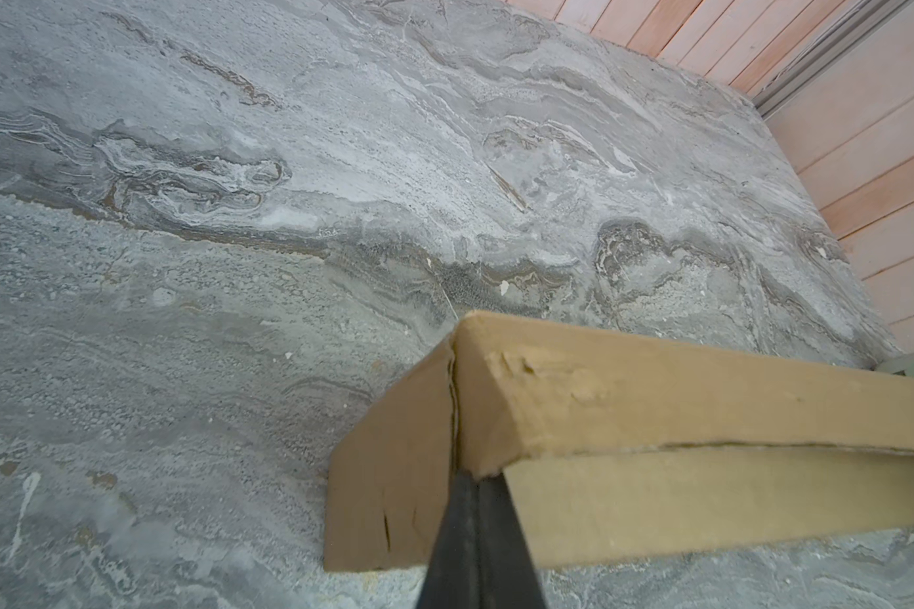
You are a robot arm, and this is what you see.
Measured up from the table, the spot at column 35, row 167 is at 0.0 centimeters.
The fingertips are 16.8 centimeters off the table.
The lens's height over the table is 26.4 centimeters.
